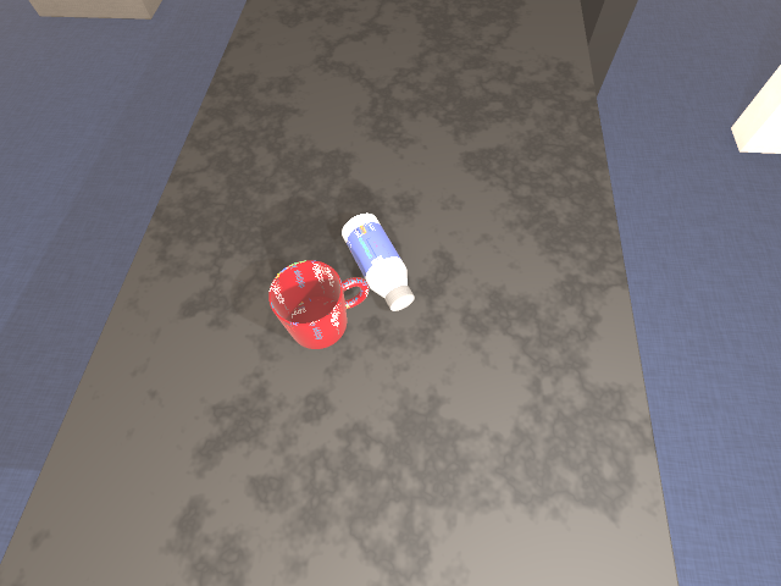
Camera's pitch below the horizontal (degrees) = 61
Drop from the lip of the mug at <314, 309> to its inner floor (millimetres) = 68
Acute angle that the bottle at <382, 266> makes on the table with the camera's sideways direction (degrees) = 64
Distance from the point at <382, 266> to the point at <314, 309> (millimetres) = 96
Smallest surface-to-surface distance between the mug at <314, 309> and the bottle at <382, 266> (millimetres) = 8
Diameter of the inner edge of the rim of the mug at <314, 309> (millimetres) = 70
